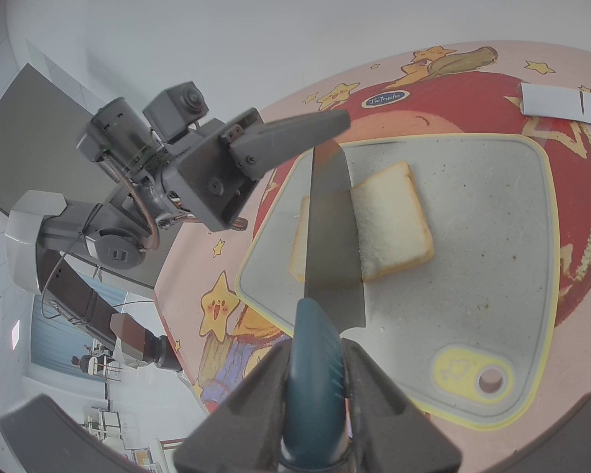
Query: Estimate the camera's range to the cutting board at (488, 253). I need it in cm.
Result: 8.3 cm.
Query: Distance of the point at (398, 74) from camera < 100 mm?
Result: No.
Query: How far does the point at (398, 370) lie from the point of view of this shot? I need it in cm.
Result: 8.9 cm.
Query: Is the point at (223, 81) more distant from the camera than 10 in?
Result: Yes.
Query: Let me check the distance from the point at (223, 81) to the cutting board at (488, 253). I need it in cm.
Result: 69.7 cm.
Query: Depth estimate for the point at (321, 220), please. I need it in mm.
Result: 118 mm.
